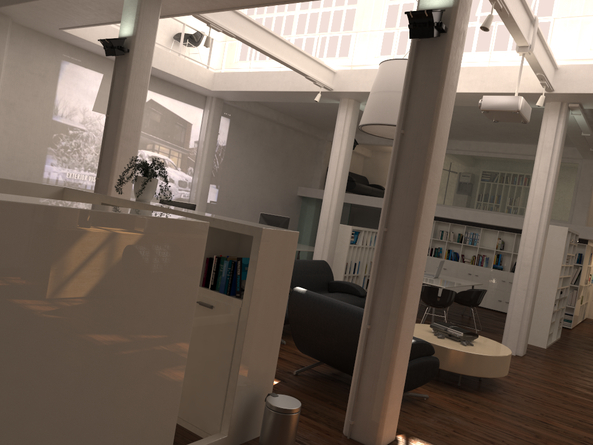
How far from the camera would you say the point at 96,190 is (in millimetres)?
7703

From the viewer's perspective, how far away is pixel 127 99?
24.7 ft

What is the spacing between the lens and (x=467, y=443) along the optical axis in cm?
537

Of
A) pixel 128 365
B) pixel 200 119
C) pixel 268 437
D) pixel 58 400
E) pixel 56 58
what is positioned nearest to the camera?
pixel 58 400

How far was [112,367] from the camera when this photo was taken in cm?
328

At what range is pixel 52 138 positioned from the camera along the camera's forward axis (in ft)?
39.1

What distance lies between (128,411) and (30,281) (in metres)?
1.20

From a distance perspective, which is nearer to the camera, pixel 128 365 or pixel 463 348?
pixel 128 365

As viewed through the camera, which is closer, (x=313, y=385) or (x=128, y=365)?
(x=128, y=365)

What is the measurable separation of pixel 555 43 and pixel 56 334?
10881 millimetres

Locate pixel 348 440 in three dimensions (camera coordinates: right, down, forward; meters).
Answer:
(0.51, 2.10, 4.95)

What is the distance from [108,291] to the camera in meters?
3.17

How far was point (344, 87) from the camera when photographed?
39.2 feet

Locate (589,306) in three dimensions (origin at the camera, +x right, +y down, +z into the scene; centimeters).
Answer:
(1048, 301, 1835)

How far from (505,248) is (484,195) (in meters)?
1.92

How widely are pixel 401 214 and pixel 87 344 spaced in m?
2.98

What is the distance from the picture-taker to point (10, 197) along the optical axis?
2891mm

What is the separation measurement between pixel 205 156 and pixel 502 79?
28.7ft

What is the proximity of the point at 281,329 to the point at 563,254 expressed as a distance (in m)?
8.82

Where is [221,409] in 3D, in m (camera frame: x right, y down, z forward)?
(-0.64, 1.60, 4.40)

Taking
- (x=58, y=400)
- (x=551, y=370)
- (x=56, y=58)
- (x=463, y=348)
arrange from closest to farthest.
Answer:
(x=58, y=400) < (x=463, y=348) < (x=551, y=370) < (x=56, y=58)

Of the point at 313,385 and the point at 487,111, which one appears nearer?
the point at 313,385

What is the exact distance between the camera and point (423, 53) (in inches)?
192
